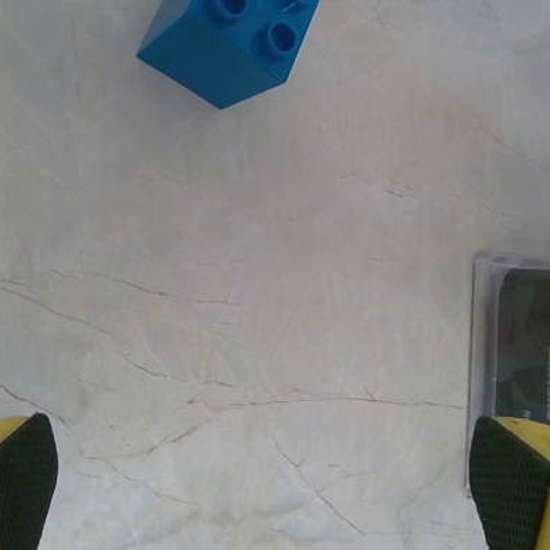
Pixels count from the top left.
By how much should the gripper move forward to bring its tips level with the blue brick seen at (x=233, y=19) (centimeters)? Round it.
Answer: 8
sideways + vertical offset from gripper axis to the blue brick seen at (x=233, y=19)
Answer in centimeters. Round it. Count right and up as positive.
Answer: (-1, 6)
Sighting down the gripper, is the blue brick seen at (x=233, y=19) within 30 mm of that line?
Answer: no
